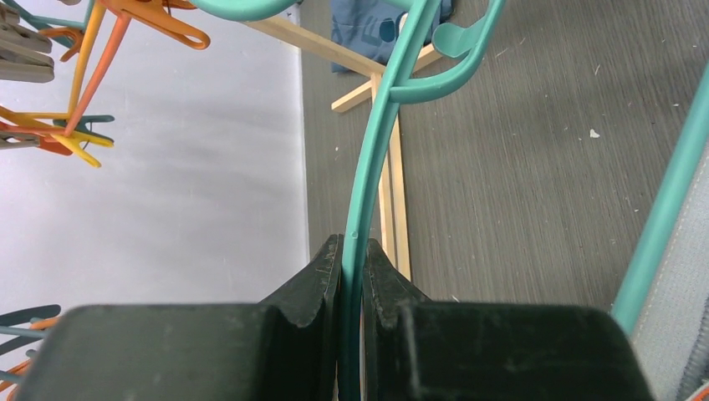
Please compute the straight-line distance between the spot at pixel [191, 226] and the spot at pixel [281, 112]. Measure in millimeters. 310 mm.
Measure the straight-line distance from the spot at pixel [494, 115] to the spot at pixel [246, 242]. Measure in millimeters. 472 mm.
Along the viewing direction, how far away is the spot at pixel [246, 242]? Measure in millimeters. 669 mm.
Under 540 mm from the camera, the spot at pixel [650, 164]? Yes.
Straight-line distance, the spot at pixel [349, 157] to the spot at pixel [37, 285]? Measure in millimeters. 490 mm.
Find out if the spot at pixel [37, 285] is farther than 200 mm from the camera Yes.
camera to the spot at pixel [349, 157] distance pls
Measure in millimeters. 646 mm.
between the spot at pixel [191, 226] and the spot at pixel [494, 115] which is further from camera The spot at pixel [191, 226].
